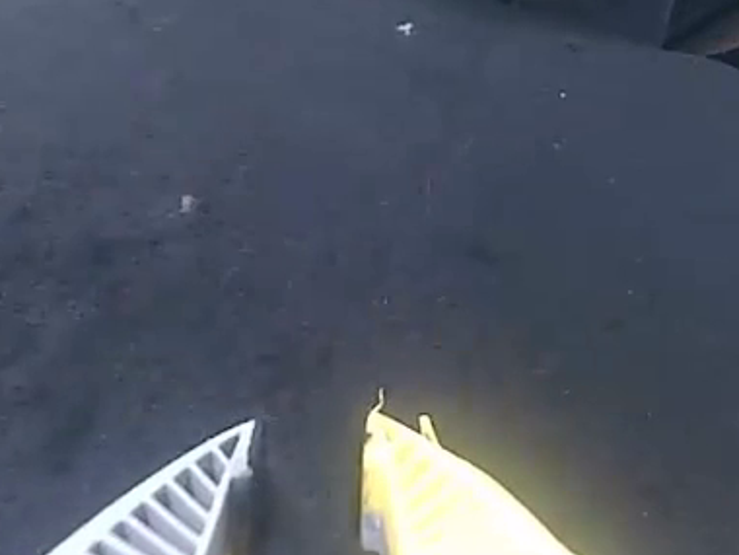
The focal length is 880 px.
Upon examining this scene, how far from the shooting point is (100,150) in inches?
12.29

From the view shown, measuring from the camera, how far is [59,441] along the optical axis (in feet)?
0.759

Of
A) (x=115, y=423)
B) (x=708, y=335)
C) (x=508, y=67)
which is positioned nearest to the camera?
(x=115, y=423)

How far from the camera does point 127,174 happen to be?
306 millimetres

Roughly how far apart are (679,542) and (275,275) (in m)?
0.141

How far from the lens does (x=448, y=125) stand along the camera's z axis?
353 millimetres

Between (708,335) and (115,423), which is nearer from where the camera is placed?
(115,423)

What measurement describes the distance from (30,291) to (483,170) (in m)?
0.168

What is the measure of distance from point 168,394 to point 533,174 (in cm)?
16.7

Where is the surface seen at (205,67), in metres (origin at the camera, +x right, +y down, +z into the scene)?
(-0.066, -0.085, 0.357)

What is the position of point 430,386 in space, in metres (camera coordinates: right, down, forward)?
(0.018, 0.032, 0.261)

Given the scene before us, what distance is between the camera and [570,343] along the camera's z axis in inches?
11.04

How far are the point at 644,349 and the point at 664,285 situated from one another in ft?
0.108

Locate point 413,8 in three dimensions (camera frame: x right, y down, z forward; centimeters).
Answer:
(2.0, -12.5, 41.4)

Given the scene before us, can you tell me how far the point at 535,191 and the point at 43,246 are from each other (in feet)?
0.573

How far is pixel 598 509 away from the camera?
24.0 cm

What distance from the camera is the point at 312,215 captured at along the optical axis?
0.305 meters

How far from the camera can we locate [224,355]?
0.847 feet

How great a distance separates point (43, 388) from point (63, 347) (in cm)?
1.5

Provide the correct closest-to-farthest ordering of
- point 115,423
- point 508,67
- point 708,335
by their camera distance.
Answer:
point 115,423
point 708,335
point 508,67

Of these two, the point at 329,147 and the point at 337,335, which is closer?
the point at 337,335

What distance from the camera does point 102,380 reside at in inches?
9.68
